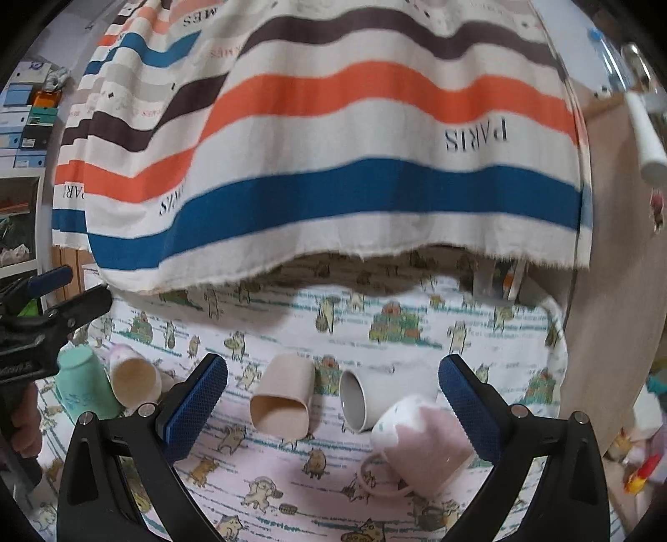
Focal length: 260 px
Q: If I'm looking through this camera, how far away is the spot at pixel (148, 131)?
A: 38.5 cm
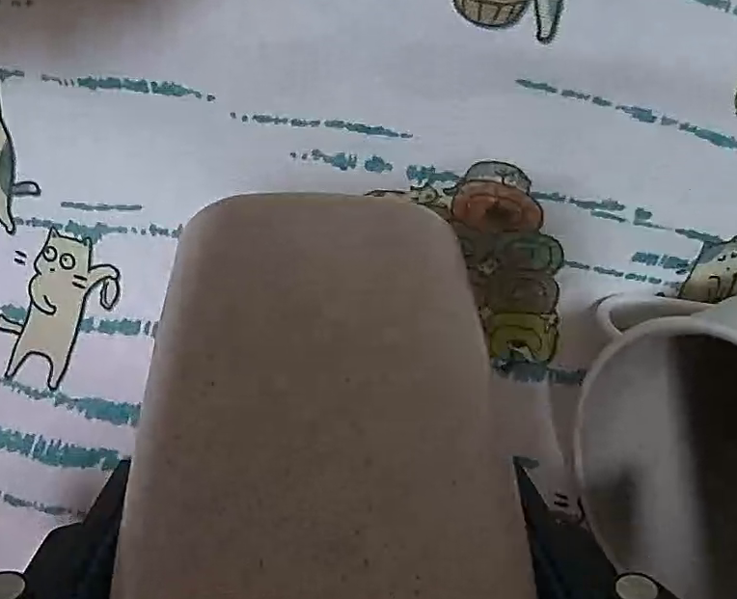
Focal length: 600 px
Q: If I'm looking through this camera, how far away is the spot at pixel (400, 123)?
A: 14.4 cm
